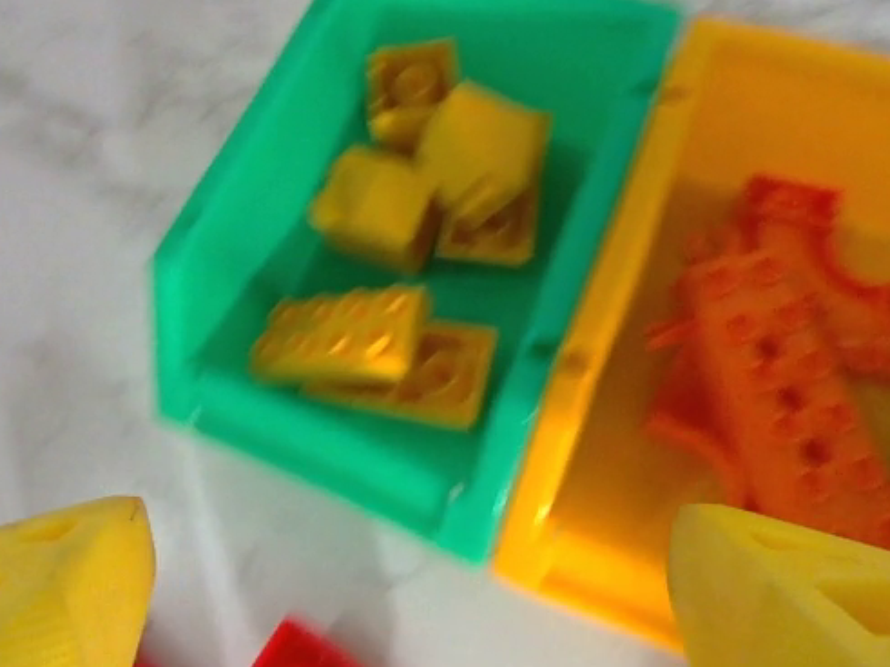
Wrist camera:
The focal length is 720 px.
- my fingertips and the orange clip brick near <361, 334>, less than 100 mm apart? Reply YES or NO.
= NO
- What's the remaining forward stroke to the yellow-orange container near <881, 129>, in mm? Digits only.
= 150
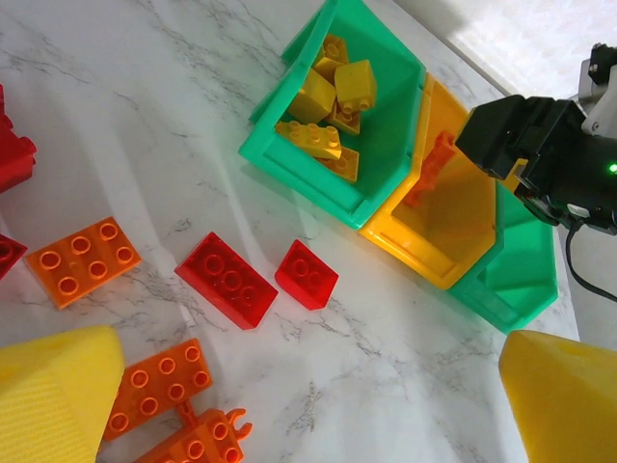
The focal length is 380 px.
- my fingertips and the yellow-orange bin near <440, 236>, less than 200 mm apart? Reply YES or NO.
= NO
- What's the remaining forward stroke to the red studded block near <303, 274>, in mm? Digits only.
= 163
